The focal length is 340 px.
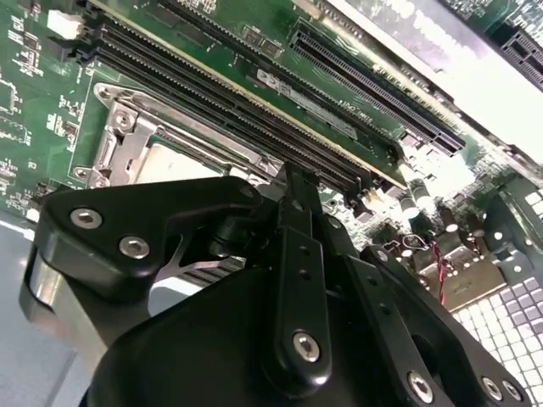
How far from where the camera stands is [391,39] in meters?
0.065

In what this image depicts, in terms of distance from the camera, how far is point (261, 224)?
112 millimetres

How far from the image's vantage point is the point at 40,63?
145 millimetres

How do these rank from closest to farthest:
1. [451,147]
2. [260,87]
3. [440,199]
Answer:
[260,87] → [451,147] → [440,199]

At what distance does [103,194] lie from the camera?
0.265 ft

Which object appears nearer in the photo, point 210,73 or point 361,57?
point 210,73

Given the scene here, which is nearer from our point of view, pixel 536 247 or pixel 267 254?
pixel 267 254

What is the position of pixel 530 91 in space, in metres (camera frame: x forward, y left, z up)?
(0.070, -0.055, 0.023)

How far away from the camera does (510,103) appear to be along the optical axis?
0.071 m

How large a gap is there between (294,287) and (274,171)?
0.337 ft

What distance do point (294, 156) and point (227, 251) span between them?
71mm

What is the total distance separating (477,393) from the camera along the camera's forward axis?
0.242 ft

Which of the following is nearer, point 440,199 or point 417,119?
point 417,119

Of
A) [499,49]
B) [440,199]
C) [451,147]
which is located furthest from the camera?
[440,199]

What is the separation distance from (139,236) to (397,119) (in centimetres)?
11.3

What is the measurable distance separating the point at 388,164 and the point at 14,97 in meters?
0.174

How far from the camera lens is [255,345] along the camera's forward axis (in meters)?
0.067

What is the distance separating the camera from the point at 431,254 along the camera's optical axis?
19.6 cm

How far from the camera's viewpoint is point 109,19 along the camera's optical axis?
0.421ft

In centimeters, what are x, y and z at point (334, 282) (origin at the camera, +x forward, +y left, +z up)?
(9.9, -1.9, -2.4)

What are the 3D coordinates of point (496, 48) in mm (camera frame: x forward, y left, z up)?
(66, -45, 31)

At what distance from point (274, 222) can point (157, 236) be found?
44mm
